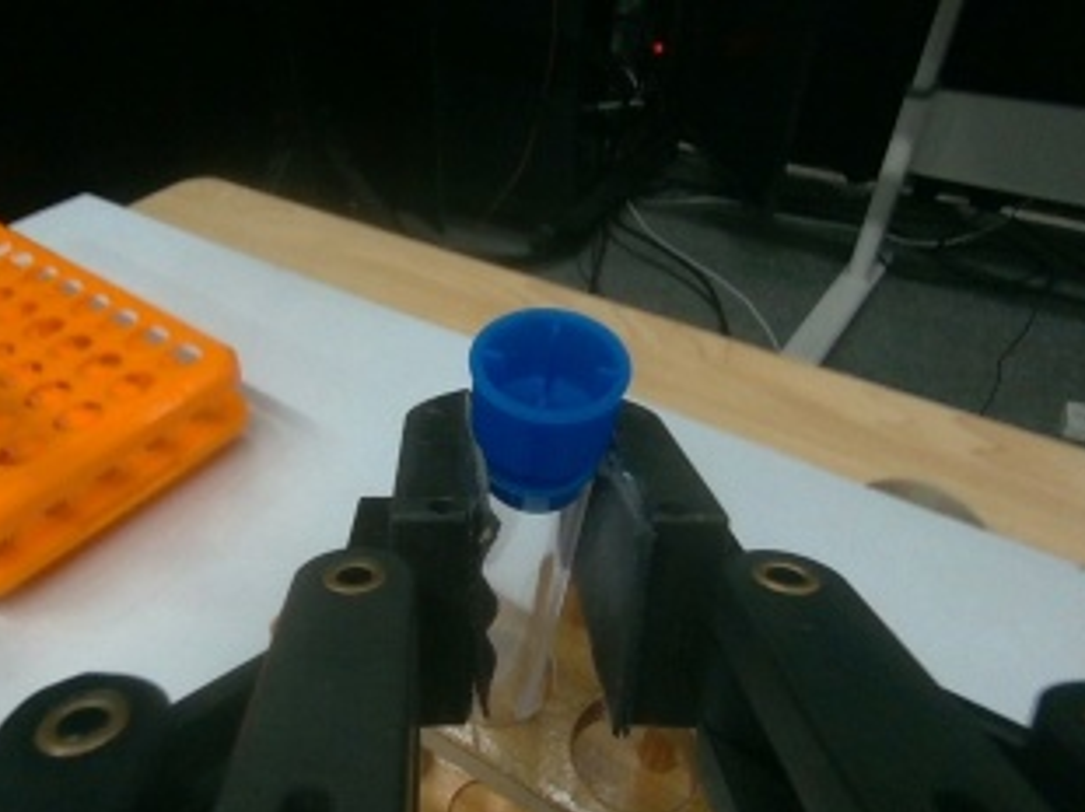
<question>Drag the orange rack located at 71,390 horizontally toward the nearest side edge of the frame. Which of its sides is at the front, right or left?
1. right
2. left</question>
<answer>2</answer>
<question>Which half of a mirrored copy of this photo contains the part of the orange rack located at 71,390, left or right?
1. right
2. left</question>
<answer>1</answer>
